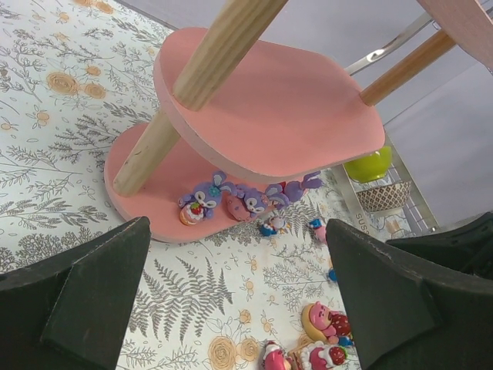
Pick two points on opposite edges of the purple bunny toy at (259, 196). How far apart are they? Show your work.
True size ≈ 5.5 cm
Edges: (243, 202), (281, 189)
Apparent size = √((281 - 243)² + (202 - 189)²) = 40 px
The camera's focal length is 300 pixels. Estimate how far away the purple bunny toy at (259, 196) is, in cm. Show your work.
Depth = focal length × true size / apparent size = 300 × 5.5 / 40 = 41.2 cm
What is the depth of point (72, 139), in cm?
37.8
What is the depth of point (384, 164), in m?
0.64
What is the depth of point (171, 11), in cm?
61.4
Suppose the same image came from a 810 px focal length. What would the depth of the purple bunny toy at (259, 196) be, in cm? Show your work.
Depth = focal length × true size / apparent size = 810 × 5.5 / 40 = 111.4 cm
